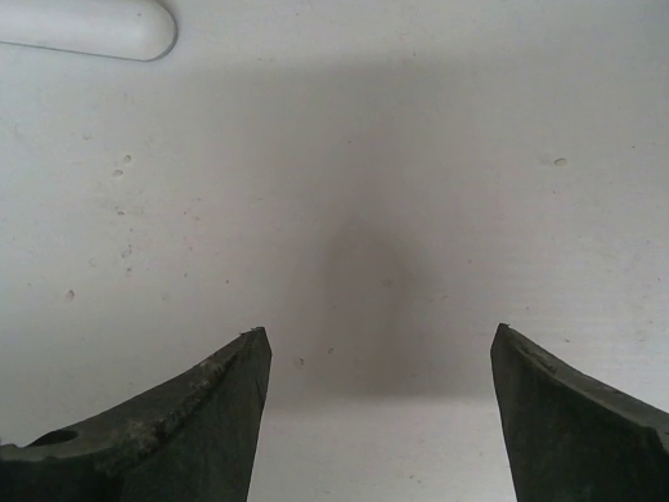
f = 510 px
Q: Could you work out the distance between point (157, 354) and the white handle at (58, 17)?
A: About 145 millimeters.
Q: Distance between point (149, 18) and point (282, 279) please
A: About 120 millimeters.
Q: How far is it from point (619, 274) over to point (85, 53)?
A: About 237 millimeters.
Q: What depth does the camera see the white handle at (58, 17) at?
A: About 213 millimeters.
Q: Give me the depth of point (318, 139).
A: About 204 millimeters.
Q: what depth is point (157, 354) at
A: About 198 millimeters.
Q: In this picture, how far from the camera is point (85, 53)?
A: About 225 millimeters.
